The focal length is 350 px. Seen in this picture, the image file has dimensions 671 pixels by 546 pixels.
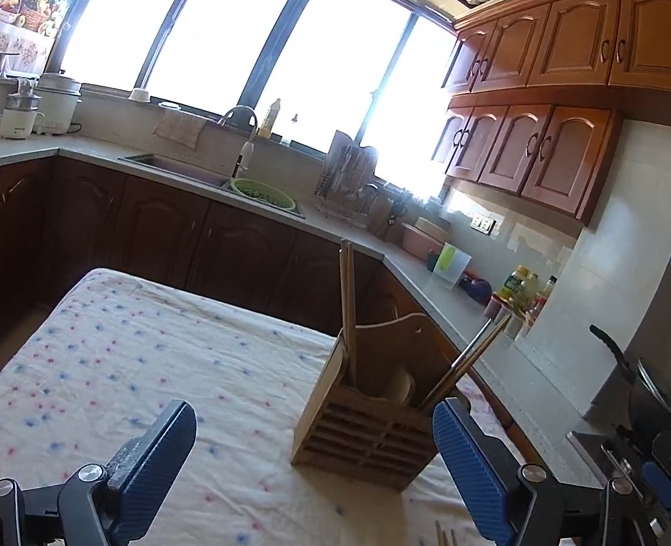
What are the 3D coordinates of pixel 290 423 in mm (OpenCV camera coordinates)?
(-52, 176, 381)

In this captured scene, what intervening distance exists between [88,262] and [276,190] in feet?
3.01

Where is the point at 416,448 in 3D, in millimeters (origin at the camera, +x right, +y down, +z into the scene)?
(86, 178, 321)

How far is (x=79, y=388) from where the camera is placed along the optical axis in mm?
271

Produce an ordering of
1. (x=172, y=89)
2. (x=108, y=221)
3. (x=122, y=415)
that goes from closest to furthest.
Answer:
(x=122, y=415)
(x=108, y=221)
(x=172, y=89)

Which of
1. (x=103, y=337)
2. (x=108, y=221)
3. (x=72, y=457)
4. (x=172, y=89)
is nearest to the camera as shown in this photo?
(x=72, y=457)

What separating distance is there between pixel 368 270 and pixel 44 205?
1.39 m

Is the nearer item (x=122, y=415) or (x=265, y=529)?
(x=265, y=529)

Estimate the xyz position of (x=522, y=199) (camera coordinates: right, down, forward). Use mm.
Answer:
(713, -291, 1173)

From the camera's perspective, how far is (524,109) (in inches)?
47.20

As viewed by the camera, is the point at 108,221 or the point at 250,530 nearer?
the point at 250,530

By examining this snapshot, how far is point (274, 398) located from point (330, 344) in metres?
0.20

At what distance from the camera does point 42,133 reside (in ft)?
3.59

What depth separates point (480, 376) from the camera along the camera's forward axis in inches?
28.94

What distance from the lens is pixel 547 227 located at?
1.30 m

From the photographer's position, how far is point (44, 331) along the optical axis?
0.31 m

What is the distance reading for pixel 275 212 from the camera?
4.196 ft

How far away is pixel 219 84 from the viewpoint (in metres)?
1.70

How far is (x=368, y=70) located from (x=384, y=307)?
56.90 inches

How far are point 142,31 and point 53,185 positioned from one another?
1151 mm

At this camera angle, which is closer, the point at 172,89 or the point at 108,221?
the point at 108,221

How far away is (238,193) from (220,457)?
3.989 ft

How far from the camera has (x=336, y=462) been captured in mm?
325
